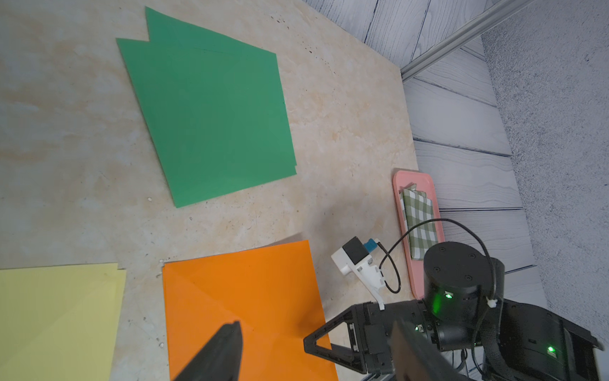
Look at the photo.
(1) Estimate the camera's range to pixel (327, 372).
A: 362 millimeters
B: 726 millimeters
Solution: A
(2) Is pixel (567, 126) or pixel (245, 97) the nearer one?
A: pixel (567, 126)
B: pixel (245, 97)
Solution: B
(3) Looking at this photo, what's the depth of pixel (399, 210)?
A: 398 millimeters
B: 575 millimeters
Solution: B
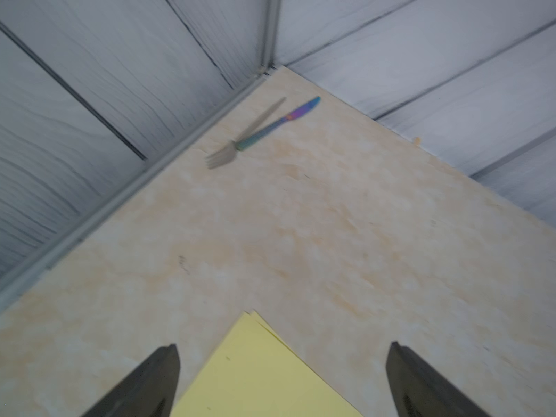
(4) Estimate the camera's range to pixel (444, 166).
A: 975 millimeters
B: 456 millimeters
C: 100 millimeters
D: 214 millimeters
Solution: B
(5) Is pixel (22, 366) or pixel (327, 89) the nearer one?
A: pixel (327, 89)
B: pixel (22, 366)
Solution: B
(6) Looking at this photo, what's the depth of pixel (473, 15)?
A: 204 millimeters
B: 911 millimeters
C: 553 millimeters
D: 336 millimeters
Solution: D
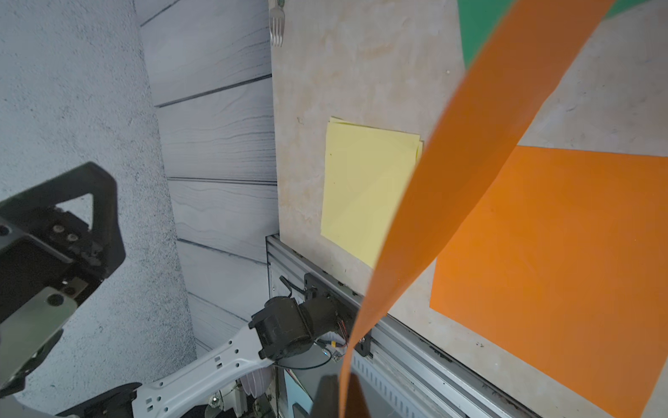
(7) Estimate the camera's range to pixel (254, 229).
A: 1159 millimeters
B: 724 millimeters
Solution: B
(8) Is pixel (8, 311) or pixel (336, 200) the nearer one?
A: pixel (8, 311)
B: pixel (336, 200)
Solution: A
(9) Looking at this photo, what's the depth of pixel (575, 148)?
A: 147 millimeters
B: 218 millimeters
Solution: B
